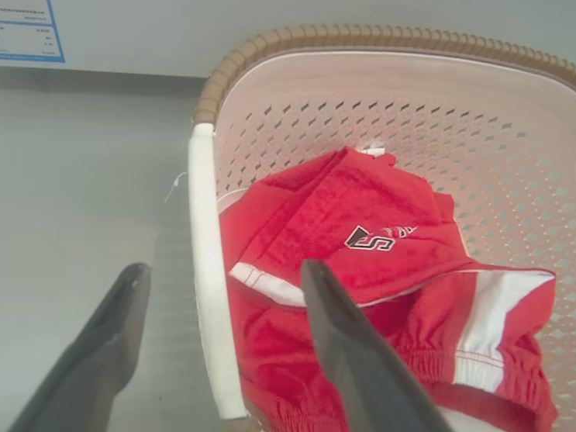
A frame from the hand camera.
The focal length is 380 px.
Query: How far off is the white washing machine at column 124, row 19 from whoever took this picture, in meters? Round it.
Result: It's about 0.27 m away.
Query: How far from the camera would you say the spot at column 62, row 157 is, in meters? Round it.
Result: Maybe 0.31 m.
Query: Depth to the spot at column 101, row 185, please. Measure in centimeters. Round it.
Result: It's 32 cm away.
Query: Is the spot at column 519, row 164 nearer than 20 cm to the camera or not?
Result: no
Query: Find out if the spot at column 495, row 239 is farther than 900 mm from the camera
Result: no
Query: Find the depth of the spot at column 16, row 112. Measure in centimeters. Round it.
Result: Its depth is about 31 cm.
